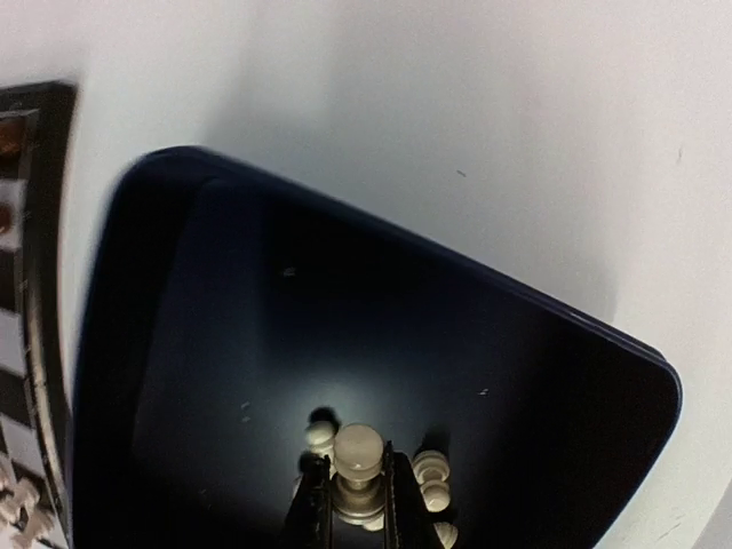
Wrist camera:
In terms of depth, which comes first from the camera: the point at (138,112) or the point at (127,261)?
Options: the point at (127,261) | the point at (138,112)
the point at (127,261)

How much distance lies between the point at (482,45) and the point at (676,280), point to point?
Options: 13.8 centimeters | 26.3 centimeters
13.8 centimeters

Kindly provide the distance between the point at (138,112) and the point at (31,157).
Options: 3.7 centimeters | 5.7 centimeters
5.7 centimeters

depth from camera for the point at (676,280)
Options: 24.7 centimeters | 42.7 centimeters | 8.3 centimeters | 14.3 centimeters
14.3 centimeters

